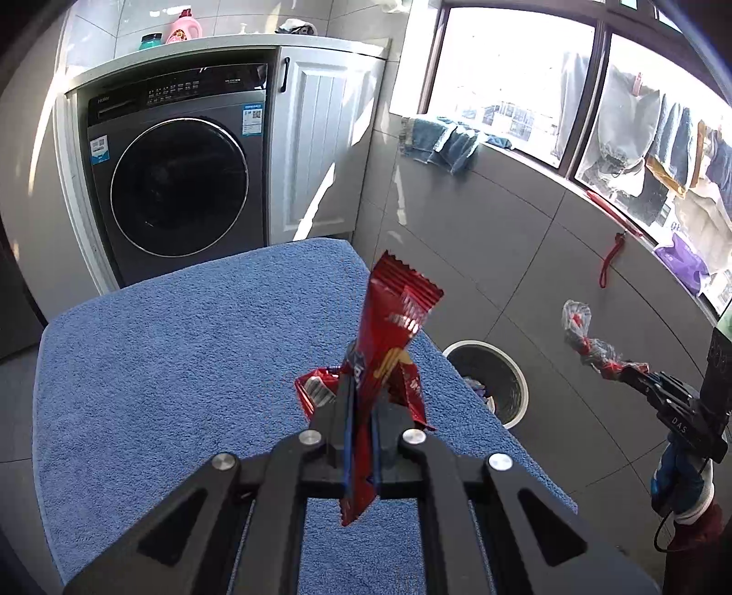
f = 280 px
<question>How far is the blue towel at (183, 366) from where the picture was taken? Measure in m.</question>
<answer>0.278 m</answer>
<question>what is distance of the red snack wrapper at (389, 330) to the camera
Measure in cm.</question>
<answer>9.6 cm</answer>
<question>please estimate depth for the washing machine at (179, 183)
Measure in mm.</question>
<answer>681 mm</answer>
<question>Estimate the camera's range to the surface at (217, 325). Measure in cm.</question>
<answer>33.4 cm</answer>
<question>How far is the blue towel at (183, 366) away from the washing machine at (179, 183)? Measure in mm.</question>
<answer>712 mm</answer>
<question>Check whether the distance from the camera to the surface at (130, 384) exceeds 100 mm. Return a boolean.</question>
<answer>true</answer>
